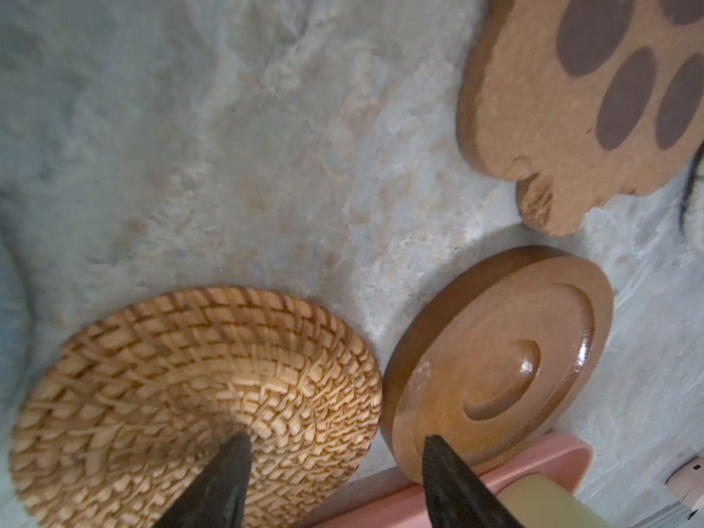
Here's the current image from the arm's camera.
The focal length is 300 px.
Q1. Camera distance of the spot at (83, 229)? I need it in centimeters.
A1. 5.8 centimetres.

Q2. Let me check the distance from the spot at (343, 177) to the spot at (53, 439). I need it in centimeters.
A2. 9.4 centimetres.

Q3. How far away does the spot at (5, 449) sit from the point where this was shot? I need it in centimeters.
A3. 6.8 centimetres.

Q4. Estimate the camera's range to the spot at (343, 177). I need it in centimeters.
A4. 7.5 centimetres.

Q5. What's the z-distance of the spot at (364, 236) from the camera? I need it in centimeters.
A5. 8.3 centimetres.

Q6. Work out how far the spot at (607, 72) is from the camera's viewpoint. I need it in centimeters.
A6. 8.8 centimetres.

